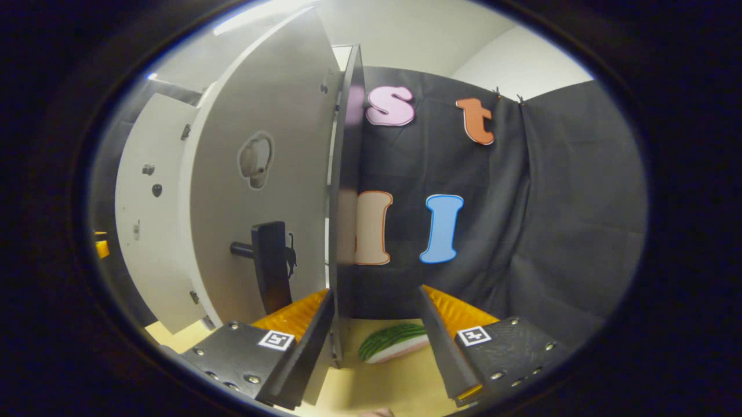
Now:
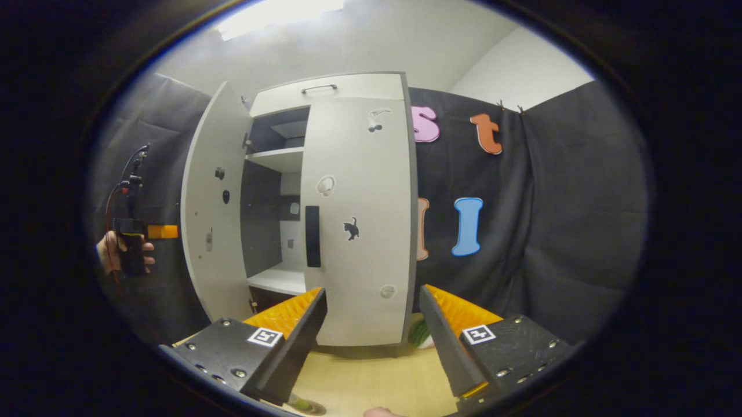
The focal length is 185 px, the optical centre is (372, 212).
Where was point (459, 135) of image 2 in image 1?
[440, 119]
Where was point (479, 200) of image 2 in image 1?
[458, 198]
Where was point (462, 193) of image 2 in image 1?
[437, 188]
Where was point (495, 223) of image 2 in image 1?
[479, 227]
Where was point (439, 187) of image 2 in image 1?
[408, 180]
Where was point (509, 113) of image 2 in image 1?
[506, 102]
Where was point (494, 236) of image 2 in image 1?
[475, 242]
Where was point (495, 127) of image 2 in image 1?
[487, 114]
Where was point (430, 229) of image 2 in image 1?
[393, 229]
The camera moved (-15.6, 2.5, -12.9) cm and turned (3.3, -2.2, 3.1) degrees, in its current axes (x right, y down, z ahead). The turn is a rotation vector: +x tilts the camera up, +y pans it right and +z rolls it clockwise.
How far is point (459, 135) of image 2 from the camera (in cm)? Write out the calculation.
In image 1: (440, 119)
Lens distortion: too large to triangulate
Estimated depth ≈ 78.2 cm
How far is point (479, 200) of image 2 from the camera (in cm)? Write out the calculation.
In image 1: (458, 198)
Lens distortion: too large to triangulate
Estimated depth ≈ 80.0 cm
